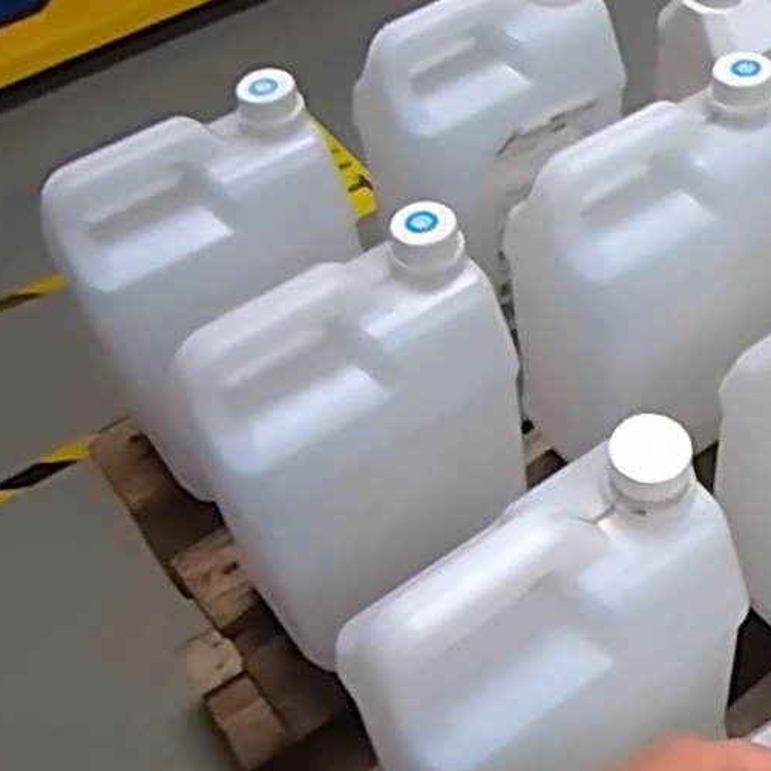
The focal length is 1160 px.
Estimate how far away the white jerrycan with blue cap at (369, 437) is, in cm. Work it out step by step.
Endpoints: (225, 522), (514, 347)
True span: about 22.1 cm
Span in pixels = sqrt((514 - 225)^2 + (522 - 347)^2) = 338 px
Depth = focal length * true span / span in pixels = 1160 * 22.1 / 338 = 75.8 cm
